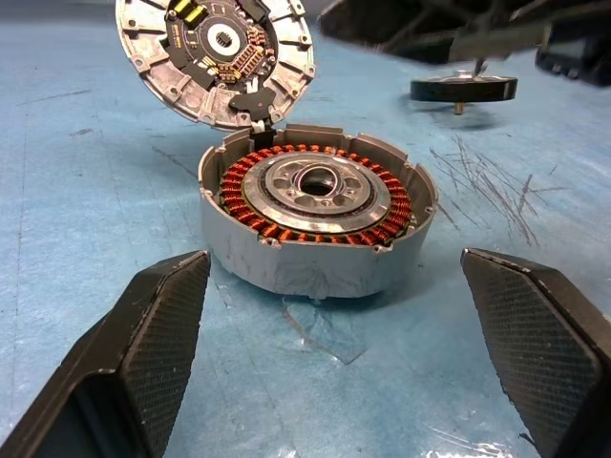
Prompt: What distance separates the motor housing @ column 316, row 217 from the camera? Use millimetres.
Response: 141 millimetres

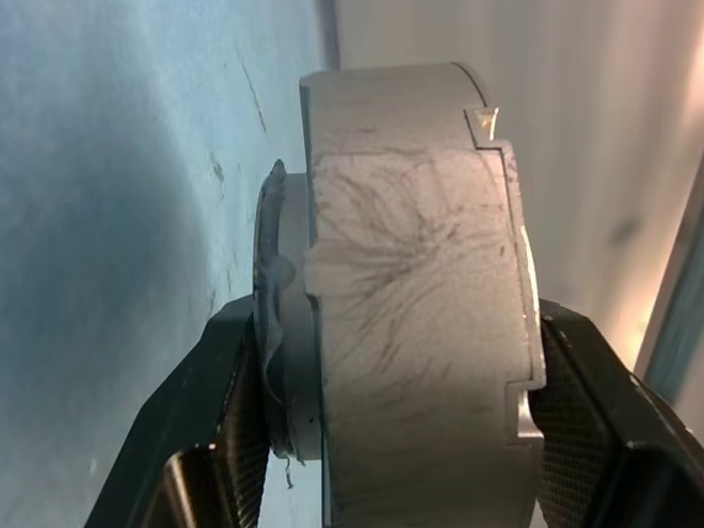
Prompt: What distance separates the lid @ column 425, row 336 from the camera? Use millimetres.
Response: 65 millimetres

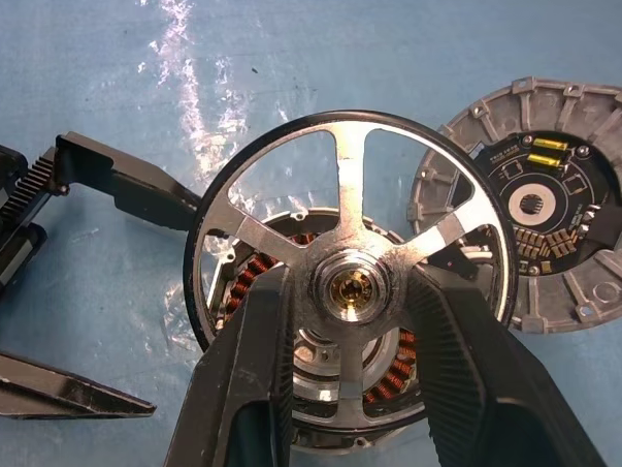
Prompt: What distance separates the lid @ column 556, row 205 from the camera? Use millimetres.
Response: 151 millimetres

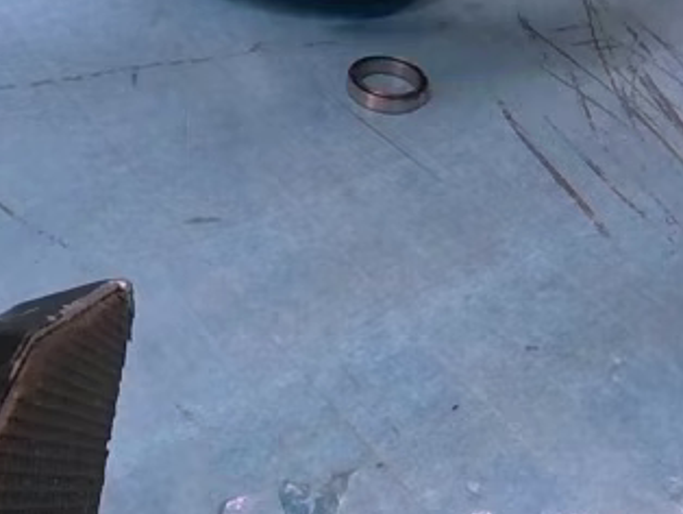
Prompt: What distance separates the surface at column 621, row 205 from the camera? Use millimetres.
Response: 197 millimetres

